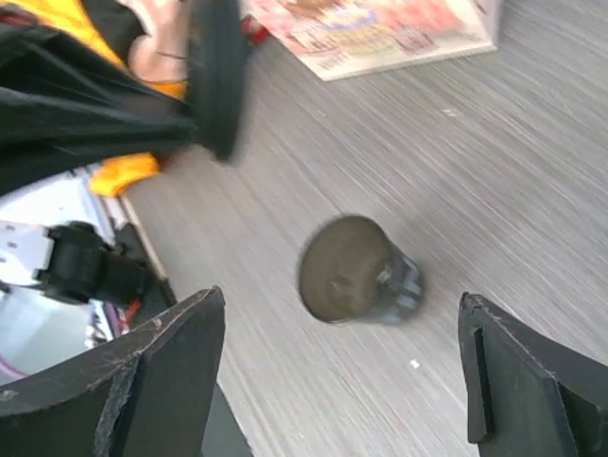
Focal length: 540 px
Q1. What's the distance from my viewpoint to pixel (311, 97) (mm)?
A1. Depth: 642 mm.

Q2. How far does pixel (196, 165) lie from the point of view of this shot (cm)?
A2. It's roughly 73.8 cm from the lens.

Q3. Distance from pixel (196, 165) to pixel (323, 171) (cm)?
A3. 22.1 cm

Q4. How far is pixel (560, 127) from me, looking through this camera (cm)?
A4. I'd estimate 44.3 cm.

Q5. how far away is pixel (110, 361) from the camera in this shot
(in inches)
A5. The depth is 3.7 in.

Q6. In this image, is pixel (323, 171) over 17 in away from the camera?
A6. yes

